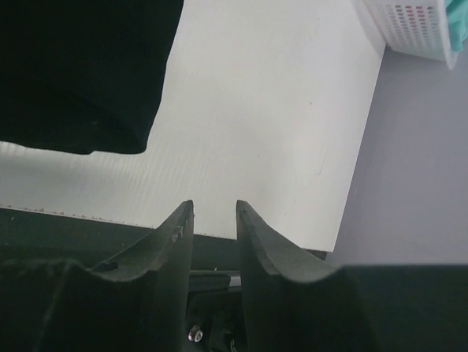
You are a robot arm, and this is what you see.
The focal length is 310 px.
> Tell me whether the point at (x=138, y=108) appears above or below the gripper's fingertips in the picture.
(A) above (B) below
A
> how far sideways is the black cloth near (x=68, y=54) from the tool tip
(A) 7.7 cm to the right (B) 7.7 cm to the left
B
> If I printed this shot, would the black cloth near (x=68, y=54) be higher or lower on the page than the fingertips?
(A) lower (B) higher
B
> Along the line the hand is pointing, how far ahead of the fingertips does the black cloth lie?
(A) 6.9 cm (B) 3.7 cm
A
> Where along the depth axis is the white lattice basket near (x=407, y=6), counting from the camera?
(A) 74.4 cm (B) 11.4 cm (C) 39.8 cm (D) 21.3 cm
C
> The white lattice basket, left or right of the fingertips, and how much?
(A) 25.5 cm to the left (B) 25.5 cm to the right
B
